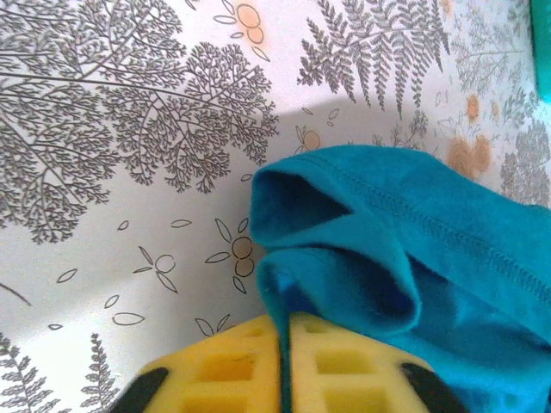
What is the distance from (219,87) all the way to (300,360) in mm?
105

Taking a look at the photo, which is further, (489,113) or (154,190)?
(489,113)

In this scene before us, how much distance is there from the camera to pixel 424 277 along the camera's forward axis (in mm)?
117

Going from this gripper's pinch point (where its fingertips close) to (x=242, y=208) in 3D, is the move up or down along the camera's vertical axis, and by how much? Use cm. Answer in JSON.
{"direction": "up", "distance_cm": 3.4}

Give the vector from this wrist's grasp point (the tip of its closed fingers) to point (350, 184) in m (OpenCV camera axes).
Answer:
(0.023, -0.042, 0.023)

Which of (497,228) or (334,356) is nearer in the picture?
(334,356)

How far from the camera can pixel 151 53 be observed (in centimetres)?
11.6

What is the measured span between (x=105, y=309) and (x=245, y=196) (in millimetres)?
64

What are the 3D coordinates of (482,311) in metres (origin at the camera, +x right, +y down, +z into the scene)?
(0.071, 0.036, 0.116)

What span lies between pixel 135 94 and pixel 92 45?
1.8 centimetres

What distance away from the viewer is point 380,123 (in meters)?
0.193

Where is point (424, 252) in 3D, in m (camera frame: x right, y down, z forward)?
(0.049, 0.015, 0.112)

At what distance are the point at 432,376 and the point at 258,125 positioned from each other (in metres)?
0.111

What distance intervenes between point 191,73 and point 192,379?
105 millimetres

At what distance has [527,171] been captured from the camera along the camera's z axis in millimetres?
341

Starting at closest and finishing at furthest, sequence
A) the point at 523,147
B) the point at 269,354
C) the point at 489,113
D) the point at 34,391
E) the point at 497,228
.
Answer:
1. the point at 269,354
2. the point at 34,391
3. the point at 497,228
4. the point at 489,113
5. the point at 523,147

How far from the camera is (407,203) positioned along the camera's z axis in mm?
116

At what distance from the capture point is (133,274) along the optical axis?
0.365ft

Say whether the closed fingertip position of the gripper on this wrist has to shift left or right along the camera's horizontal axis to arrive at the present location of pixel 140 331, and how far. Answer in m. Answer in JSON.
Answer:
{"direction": "left", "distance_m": 0.048}

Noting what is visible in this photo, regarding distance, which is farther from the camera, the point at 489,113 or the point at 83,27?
the point at 489,113

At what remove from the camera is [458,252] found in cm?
11.3

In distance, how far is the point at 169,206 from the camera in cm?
11.9

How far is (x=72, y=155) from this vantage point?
101mm

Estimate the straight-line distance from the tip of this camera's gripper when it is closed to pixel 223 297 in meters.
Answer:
0.044

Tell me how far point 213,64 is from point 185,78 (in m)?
0.014

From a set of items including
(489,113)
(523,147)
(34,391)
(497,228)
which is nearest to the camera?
(34,391)

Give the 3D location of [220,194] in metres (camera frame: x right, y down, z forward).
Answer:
(-0.022, -0.005, 0.131)
